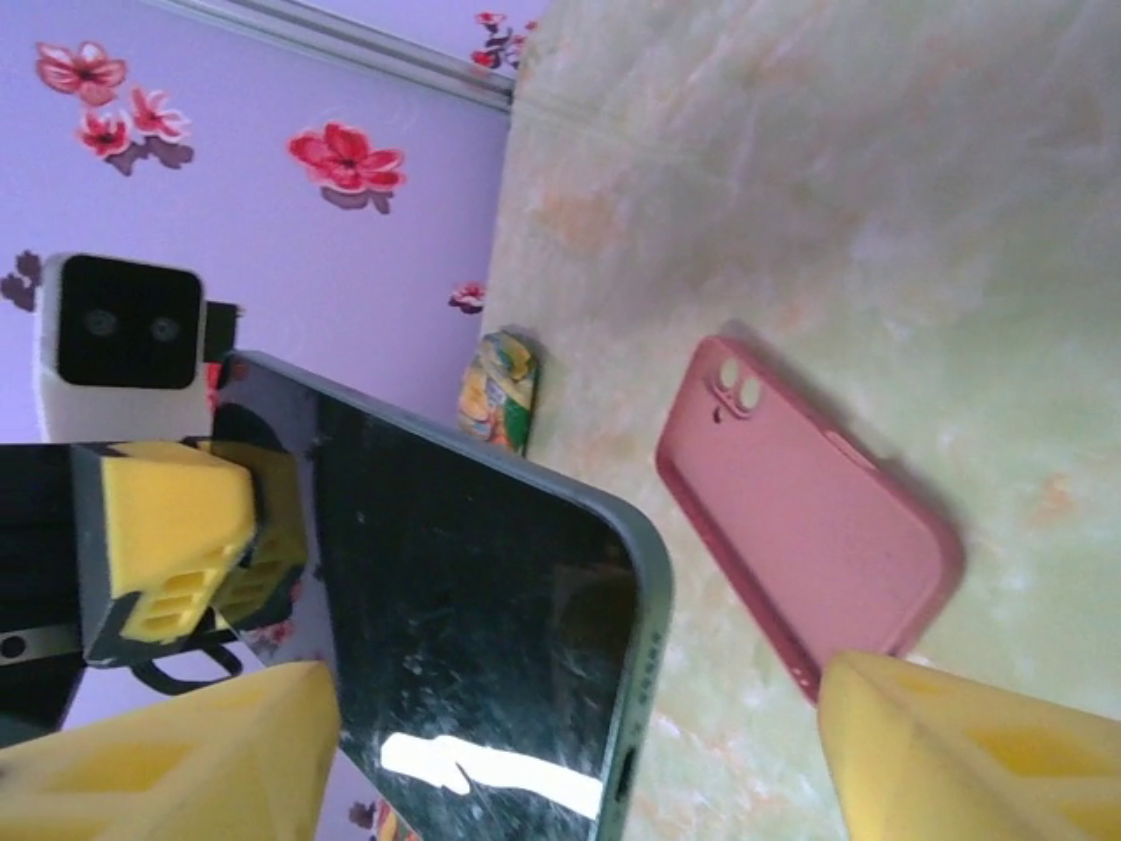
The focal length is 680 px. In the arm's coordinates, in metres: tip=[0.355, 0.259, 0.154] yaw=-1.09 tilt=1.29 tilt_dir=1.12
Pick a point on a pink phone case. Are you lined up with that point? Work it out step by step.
Pink phone case: pixel (838, 561)
Going straight down, the gripper lands at: (578, 688)
Error right in the image ≈ -0.078 m (measured parallel to the ground, though from here the point appears right of the landing spot)
Error up in the image ≈ 0.049 m
Image right, in the arm's axes = (cos(yaw), sin(yaw)) = (cos(-1.09), sin(-1.09)) = (0.462, -0.887)
Image up, in the arm's axes = (-sin(yaw), cos(yaw)) = (0.887, 0.462)
Move = error right × image right + error up × image up = -0.078 × (0.462, -0.887) + 0.049 × (0.887, 0.462) = (0.007, 0.092) m
New position = tip + move = (0.355, 0.259) + (0.007, 0.092) = (0.362, 0.351) m
Length of the move = √(0.007² + 0.092²) = 0.092 m
Lined up (within 0.02 m)? 0.092 ≥ 0.02, so no
